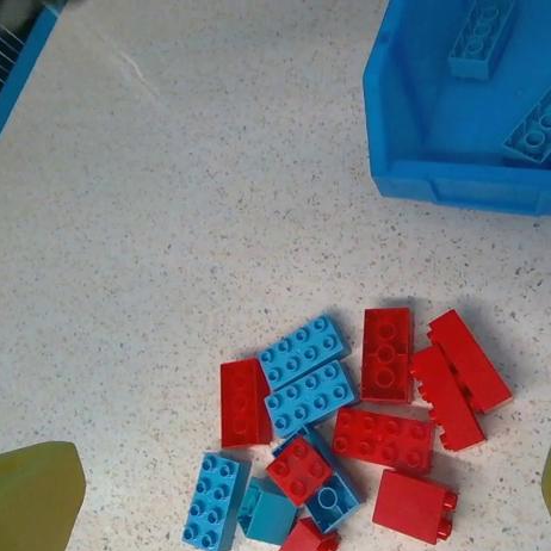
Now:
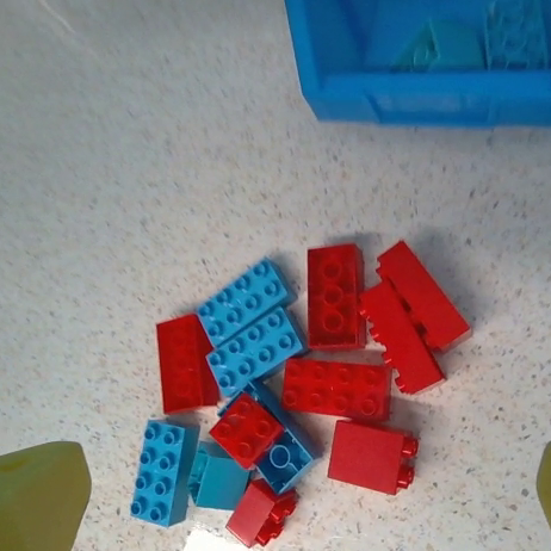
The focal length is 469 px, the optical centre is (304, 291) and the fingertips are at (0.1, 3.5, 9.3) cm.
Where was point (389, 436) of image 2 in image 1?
[431, 489]
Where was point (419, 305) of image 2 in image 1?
[465, 370]
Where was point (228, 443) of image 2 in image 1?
[282, 480]
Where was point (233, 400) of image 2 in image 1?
[287, 441]
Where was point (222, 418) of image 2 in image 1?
[278, 456]
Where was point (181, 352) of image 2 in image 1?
[242, 392]
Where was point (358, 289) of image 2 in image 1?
[409, 349]
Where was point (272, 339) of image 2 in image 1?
[327, 388]
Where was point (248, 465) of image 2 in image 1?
[299, 503]
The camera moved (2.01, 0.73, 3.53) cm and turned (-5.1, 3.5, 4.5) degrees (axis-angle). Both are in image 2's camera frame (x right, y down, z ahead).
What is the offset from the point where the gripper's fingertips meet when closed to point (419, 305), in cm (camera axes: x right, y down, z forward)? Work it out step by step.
Same point in image 1: (465, 370)
Lens distortion: small, but the point shifts too little to triangulate reliably
Estimated depth ≈ 25.9 cm
Right of the camera = (x − centre x) × depth / focal length = (419 − 304) × 25.9 / 469 = 6.4 cm
Down from the camera = (y − centre y) × depth / focal length = (305 − 291) × 25.9 / 469 = 0.8 cm
From the fingertips = (right, down, depth) − fingertips = (6.4, 0.8, 25.9) − (0.1, 3.5, 9.3) = (6.3, -2.7, 16.6) cm
Between the fingers? no
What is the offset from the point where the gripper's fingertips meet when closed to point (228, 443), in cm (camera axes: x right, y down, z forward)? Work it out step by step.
Same point in image 1: (282, 480)
Lens distortion: small
Without the rotation = (282, 480) rotated by (5.1, -3.5, -4.5) degrees = (267, 436)
Parallax in x = 267 − 228 = 39 px
Pixels from centre = 267 − 304 = -37 px
Depth = (focal length × move right − pixels from centre × move ahead) / parallax = (469 × 2.01 − (-37) × 3.53) / 39 = (942.69 − (-130.61)) / 39 = 1073.3 / 39 = 27.5 cm
Right of the camera = (x − centre x) × depth / focal length = (228 − 304) × 27.5 / 469 = -4.5 cm
Down from the camera = (y − centre y) × depth / focal length = (443 − 291) × 27.5 / 469 = 8.9 cm
From the fingertips = (right, down, depth) − fingertips = (-4.5, 8.9, 27.5) − (0.1, 3.5, 9.3) = (-4.6, 5.4, 18.2) cm
Between the fingers? no
